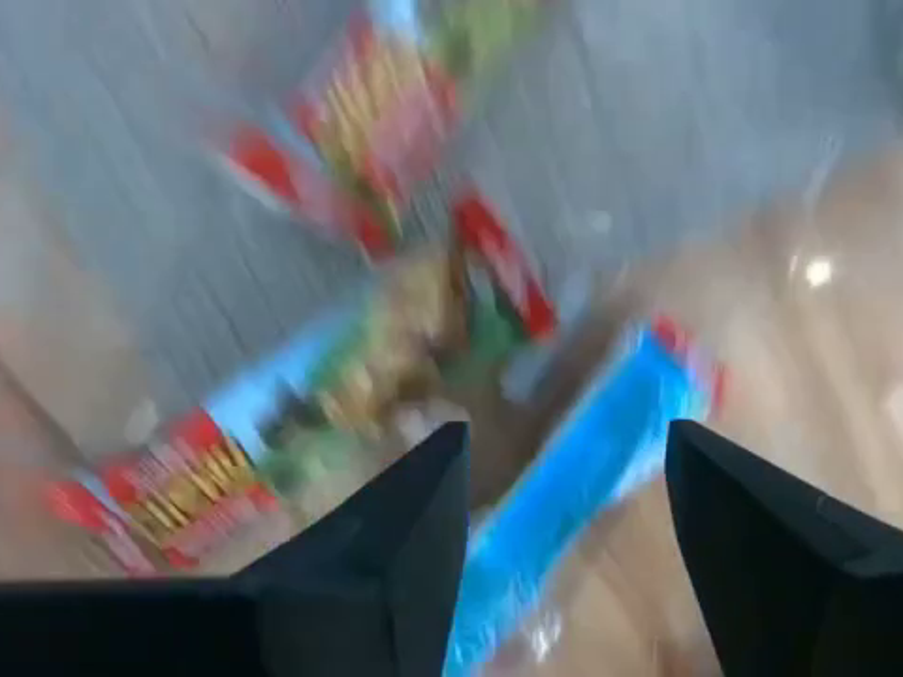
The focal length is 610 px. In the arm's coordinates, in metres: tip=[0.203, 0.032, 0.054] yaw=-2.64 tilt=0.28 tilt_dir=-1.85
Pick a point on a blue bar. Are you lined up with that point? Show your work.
Blue bar: pixel (586, 469)
Going straight down, the gripper lands at: (500, 367)
Gap right in the picture ≈ 0.019 m
Gap up in the picture ≈ -0.025 m
Picture right, in the arm's axes = (cos(yaw), sin(yaw)) = (cos(-2.64), sin(-2.64)) = (-0.877, -0.481)
Picture up, in the arm's axes = (-sin(yaw), cos(yaw)) = (0.481, -0.877)
Move = gap right × picture right + gap up × picture up = 0.019 × (-0.877, -0.481) + (-0.025) × (0.481, -0.877) = (-0.029, 0.013) m
Goal = tip + move = (0.203, 0.032) + (-0.029, 0.013) = (0.174, 0.045) m
Distance to move = √((-0.029)² + 0.013²) = 0.032 m
Lined up (within 0.02 m)? 0.032 ≥ 0.02, so no
